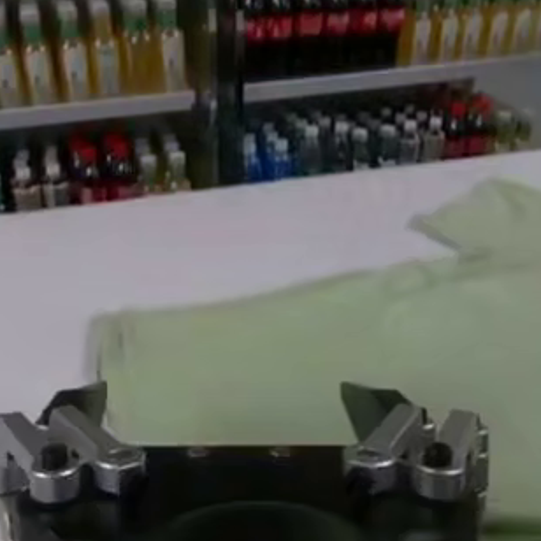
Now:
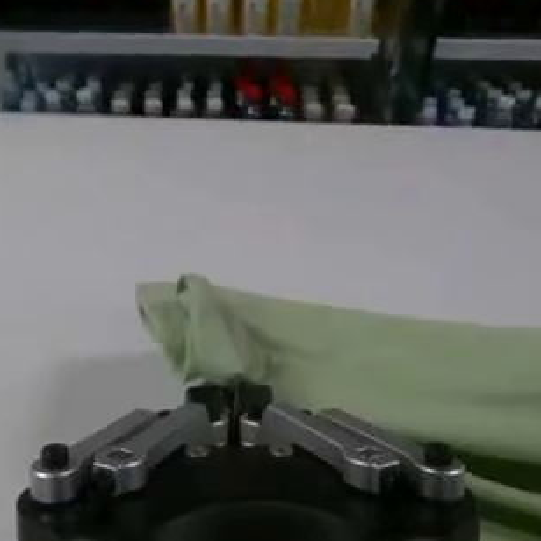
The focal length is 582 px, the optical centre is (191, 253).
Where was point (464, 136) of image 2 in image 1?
[278, 189]
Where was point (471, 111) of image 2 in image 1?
[285, 143]
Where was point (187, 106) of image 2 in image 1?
[25, 175]
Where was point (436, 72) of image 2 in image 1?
[249, 113]
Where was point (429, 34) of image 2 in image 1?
[236, 82]
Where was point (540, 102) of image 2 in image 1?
[338, 127]
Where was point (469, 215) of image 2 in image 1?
[292, 266]
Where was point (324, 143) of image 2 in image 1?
[162, 216]
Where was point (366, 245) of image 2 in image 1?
[214, 312]
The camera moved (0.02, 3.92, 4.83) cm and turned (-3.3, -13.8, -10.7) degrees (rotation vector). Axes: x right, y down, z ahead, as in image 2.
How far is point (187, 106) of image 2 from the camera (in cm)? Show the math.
Match in image 1: (25, 175)
Lens distortion: small
With the camera's turn undone = (25, 175) rotated by (3.3, 13.8, 10.7) degrees = (188, 128)
Parallax in y = 128 - 106 = 22 px
Pixels from centre = 128 - 253 = -125 px
Depth = (focal length * move down - pixels from centre * move ahead) / parallax = (582 * 3.92 - (-125) * 4.83) / 22 = (2281.44 - (-603.75)) / 22 = 2885.19 / 22 = 131.1 cm
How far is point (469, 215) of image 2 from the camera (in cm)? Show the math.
Match in image 1: (292, 266)
Lens distortion: small
With the camera's turn undone = (292, 266) rotated by (3.3, 13.8, 10.7) degrees = (443, 266)
Parallax in y = 266 - 215 = 51 px
Pixels from centre = 266 - 253 = 13 px
Depth = (focal length * move down - pixels from centre * move ahead) / parallax = (582 * 3.92 - 13 * 4.83) / 51 = (2281.44 - 62.79) / 51 = 2218.65 / 51 = 43.5 cm
